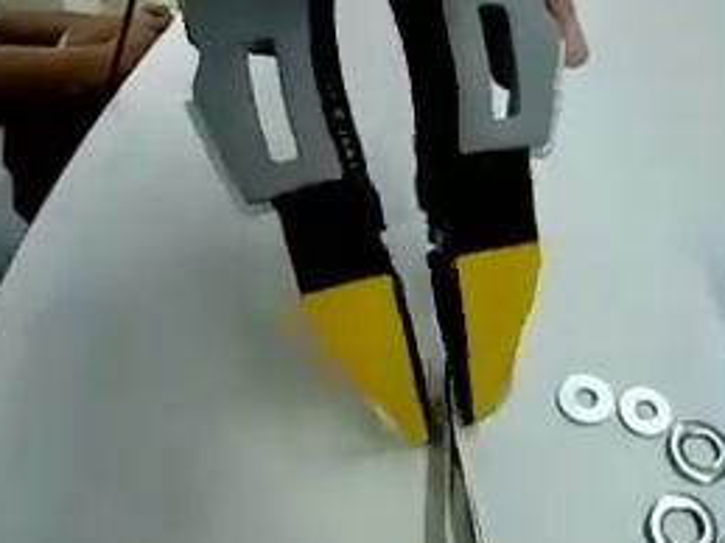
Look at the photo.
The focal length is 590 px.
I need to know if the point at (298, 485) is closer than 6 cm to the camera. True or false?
false
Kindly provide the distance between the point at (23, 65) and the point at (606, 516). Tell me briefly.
About 74.1 cm, straight-line.
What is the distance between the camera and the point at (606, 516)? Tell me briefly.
It's about 12.6 cm away.
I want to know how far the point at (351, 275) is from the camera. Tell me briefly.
It's about 12.7 cm away.
